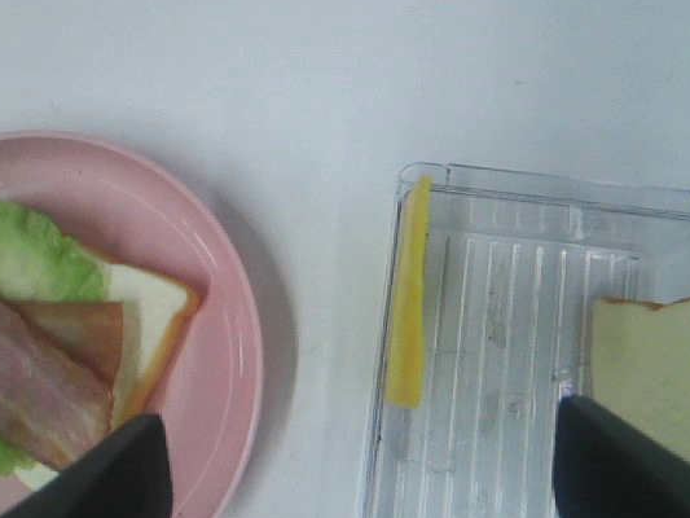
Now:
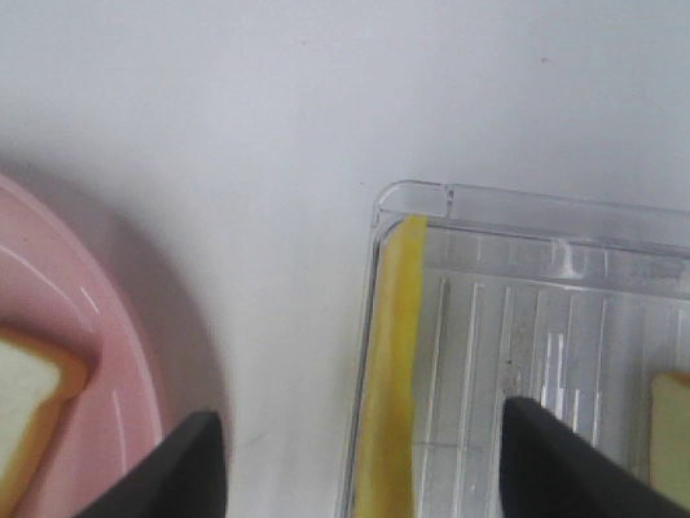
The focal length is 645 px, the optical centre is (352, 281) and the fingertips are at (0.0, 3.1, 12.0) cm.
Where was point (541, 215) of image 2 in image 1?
[516, 183]
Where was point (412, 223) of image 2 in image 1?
[423, 181]
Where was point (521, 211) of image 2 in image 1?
[497, 181]
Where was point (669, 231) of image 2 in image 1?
[608, 194]
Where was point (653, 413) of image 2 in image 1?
[592, 326]
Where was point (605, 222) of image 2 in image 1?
[562, 187]
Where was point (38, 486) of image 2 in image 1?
[167, 374]
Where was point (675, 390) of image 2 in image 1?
[607, 307]
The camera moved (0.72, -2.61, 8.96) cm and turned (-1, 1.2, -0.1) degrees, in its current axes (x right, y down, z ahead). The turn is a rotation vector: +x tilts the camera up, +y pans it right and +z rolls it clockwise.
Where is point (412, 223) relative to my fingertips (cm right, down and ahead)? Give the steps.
In image 1: (423, 181)
Lens distortion: small
Corrected for the turn = (423, 181) rotated by (1, -1.2, 0.1) degrees = (410, 170)
Parallax in y = 170 - 223 = -53 px
Pixels from centre = 170 - 281 = -111 px
Depth = (focal length * move down - pixels from centre * move ahead) / parallax = (645 * (-2.61) - (-111) * 8.96) / (-53) = (-1683.45 - (-994.56)) / (-53) = -688.89 / (-53) = 13.0 cm
Right of the camera = (x - centre x) * depth / focal length = (412 - 352) * 13.0 / 645 = 1.2 cm
Down from the camera = (y - centre y) * depth / focal length = (223 - 281) * 13.0 / 645 = -1.2 cm
Offset = (right, down, depth) - fingertips = (1.2, -1.2, 13.0) - (0.0, 3.1, 12.0) = (1.2, -4.3, 1.0) cm
If I closed now, would that point be between the fingertips? no
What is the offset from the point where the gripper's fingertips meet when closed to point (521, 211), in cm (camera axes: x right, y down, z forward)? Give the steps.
In image 1: (497, 181)
Lens distortion: small
Corrected for the turn = (497, 181) rotated by (1, -1.2, 0.1) degrees = (483, 170)
Parallax in y = 170 - 211 = -41 px
Pixels from centre = 170 - 281 = -111 px
Depth = (focal length * move down - pixels from centre * move ahead) / parallax = (645 * (-2.61) - (-111) * 8.96) / (-41) = (-1683.45 - (-994.56)) / (-41) = -688.89 / (-41) = 16.8 cm
Right of the camera = (x - centre x) * depth / focal length = (521 - 352) * 16.8 / 645 = 4.4 cm
Down from the camera = (y - centre y) * depth / focal length = (211 - 281) * 16.8 / 645 = -1.8 cm
Offset = (right, down, depth) - fingertips = (4.4, -1.8, 16.8) - (0.0, 3.1, 12.0) = (4.4, -4.9, 4.8) cm
If I closed now, would that point be between the fingertips? no
